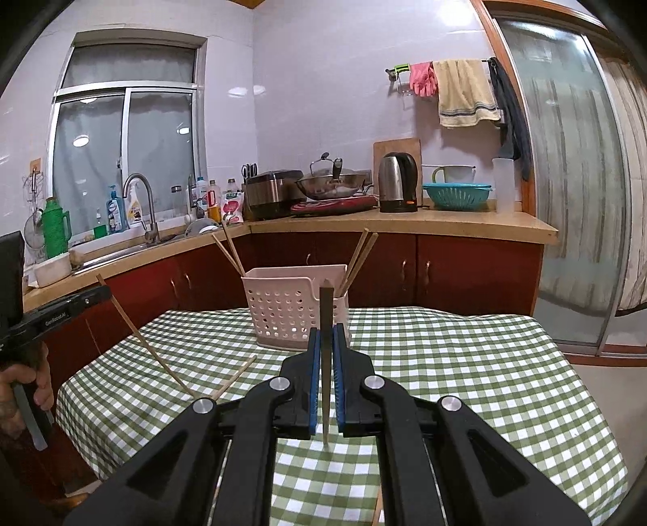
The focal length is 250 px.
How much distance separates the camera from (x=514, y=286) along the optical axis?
525 mm

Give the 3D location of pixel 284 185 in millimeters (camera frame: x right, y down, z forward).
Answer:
(-196, -418, 1133)

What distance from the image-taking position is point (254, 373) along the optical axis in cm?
38.7

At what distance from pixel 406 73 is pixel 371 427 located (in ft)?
4.539

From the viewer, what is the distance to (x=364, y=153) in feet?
4.020

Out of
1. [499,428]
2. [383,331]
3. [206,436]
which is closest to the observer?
[206,436]

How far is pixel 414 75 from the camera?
818mm

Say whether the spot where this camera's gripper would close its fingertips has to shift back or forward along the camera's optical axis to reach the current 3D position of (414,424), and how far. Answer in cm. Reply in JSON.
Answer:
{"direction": "back", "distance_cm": 7.4}

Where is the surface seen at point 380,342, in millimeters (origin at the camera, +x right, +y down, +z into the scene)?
(102, 130, 443)

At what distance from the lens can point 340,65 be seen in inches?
42.90

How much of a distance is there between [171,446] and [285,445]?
25.6cm

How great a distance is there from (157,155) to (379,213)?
147.7cm

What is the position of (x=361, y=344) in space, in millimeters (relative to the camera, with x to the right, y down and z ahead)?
(67, 133, 446)

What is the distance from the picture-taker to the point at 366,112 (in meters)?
1.128

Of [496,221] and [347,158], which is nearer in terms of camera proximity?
[496,221]

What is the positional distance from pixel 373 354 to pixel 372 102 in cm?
126.6

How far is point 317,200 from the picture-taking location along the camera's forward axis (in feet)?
3.487

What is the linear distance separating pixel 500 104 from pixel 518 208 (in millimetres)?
473

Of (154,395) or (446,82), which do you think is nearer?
(154,395)

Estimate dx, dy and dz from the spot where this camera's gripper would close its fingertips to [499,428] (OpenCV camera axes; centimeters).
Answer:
(21.4, 15.6, 7.5)

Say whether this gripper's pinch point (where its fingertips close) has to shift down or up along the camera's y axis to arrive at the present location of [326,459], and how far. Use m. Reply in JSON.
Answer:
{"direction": "down", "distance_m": 0.172}

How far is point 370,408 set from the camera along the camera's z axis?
0.221 ft

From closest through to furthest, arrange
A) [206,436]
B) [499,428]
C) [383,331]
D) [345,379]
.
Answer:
[206,436], [345,379], [499,428], [383,331]

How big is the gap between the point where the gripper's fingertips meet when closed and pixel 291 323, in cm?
31.1

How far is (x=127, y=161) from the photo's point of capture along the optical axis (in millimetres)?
1056

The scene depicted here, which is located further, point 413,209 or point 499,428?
point 413,209

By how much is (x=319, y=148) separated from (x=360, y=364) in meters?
1.502
